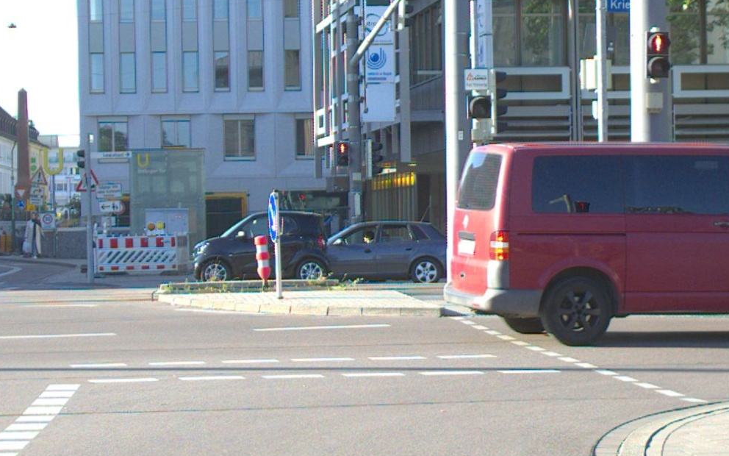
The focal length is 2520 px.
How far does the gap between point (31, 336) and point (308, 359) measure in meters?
4.23

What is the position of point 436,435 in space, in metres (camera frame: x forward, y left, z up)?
(15.74, -0.45, -1.29)

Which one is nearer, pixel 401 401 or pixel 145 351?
pixel 401 401

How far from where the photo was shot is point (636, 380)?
20.4m

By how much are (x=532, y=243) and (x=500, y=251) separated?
316mm

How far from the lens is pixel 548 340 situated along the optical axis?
24246mm

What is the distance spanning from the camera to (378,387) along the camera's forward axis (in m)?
19.7

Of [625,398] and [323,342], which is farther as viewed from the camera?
[323,342]

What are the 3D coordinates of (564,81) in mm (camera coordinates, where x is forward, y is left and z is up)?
(66814, -5311, 3863)

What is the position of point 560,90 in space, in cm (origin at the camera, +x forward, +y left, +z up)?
(6573, -510, 357)

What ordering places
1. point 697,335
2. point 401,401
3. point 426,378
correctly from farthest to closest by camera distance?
point 697,335
point 426,378
point 401,401

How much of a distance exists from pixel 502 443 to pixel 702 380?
213 inches

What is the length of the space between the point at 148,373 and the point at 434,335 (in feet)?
17.1

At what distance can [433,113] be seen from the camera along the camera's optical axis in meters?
67.0

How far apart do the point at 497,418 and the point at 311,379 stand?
351 centimetres

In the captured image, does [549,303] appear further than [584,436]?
Yes

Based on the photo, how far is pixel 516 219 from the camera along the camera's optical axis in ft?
79.3

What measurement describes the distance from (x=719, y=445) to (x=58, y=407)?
5.37 metres

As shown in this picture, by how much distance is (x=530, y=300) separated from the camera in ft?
79.8

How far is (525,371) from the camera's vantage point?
2143 centimetres

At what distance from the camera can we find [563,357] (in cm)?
2316

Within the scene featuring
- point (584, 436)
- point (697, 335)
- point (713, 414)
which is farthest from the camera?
point (697, 335)

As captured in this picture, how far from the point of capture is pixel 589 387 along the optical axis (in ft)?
64.7
